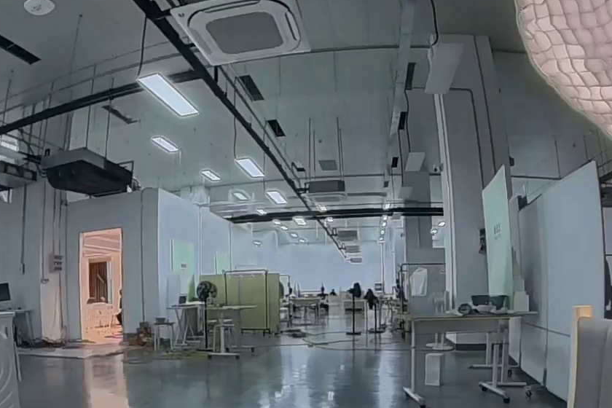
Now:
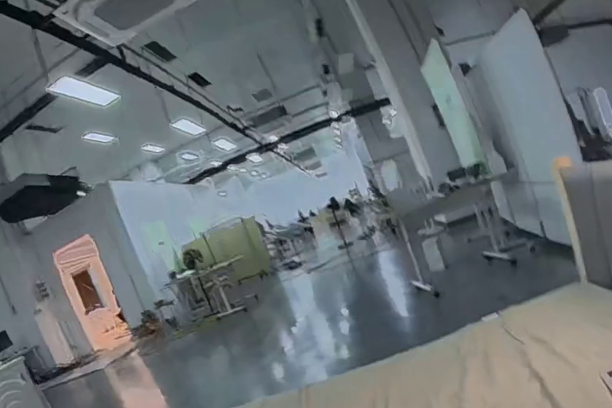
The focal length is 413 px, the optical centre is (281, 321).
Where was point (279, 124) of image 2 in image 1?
[333, 197]
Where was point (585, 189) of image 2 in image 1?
[596, 342]
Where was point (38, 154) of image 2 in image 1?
[104, 136]
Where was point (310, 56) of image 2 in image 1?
[384, 143]
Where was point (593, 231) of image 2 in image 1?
[592, 384]
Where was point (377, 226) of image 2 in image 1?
[389, 325]
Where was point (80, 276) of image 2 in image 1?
[97, 265]
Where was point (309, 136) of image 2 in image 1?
[357, 219]
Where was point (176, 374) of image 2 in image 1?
[150, 391]
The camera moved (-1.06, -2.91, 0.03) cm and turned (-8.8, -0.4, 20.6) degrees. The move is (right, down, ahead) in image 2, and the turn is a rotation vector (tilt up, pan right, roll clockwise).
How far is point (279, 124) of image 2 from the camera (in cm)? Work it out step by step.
In image 1: (333, 197)
Lens distortion: too large to triangulate
Depth by eye ≈ 739.2 cm
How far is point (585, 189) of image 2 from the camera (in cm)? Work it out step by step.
In image 1: (596, 342)
Lens distortion: too large to triangulate
Depth by eye ≈ 87.9 cm
